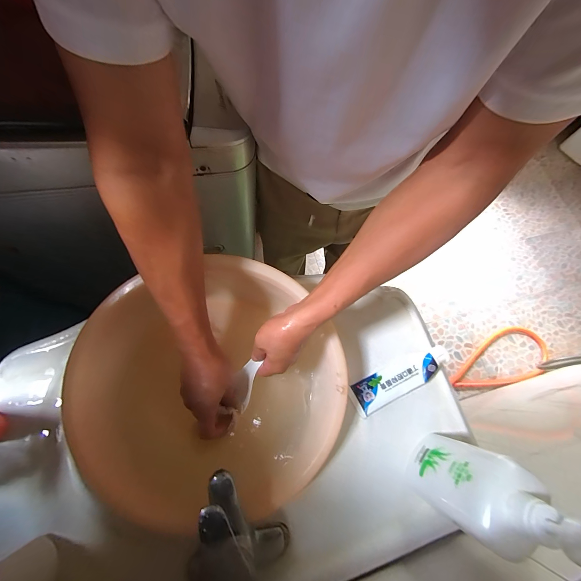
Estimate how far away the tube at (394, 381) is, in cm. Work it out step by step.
Edges: (354, 403), (447, 352)
Real size ≈ 17.4 cm
Size in pixels = √((447 − 354)² + (403 − 352)²) = 106 px
Focal length ≈ 270 px
Depth = focal length × real size ÷ size in pixels = 270 × 17.4 ÷ 106 = 44.3 cm
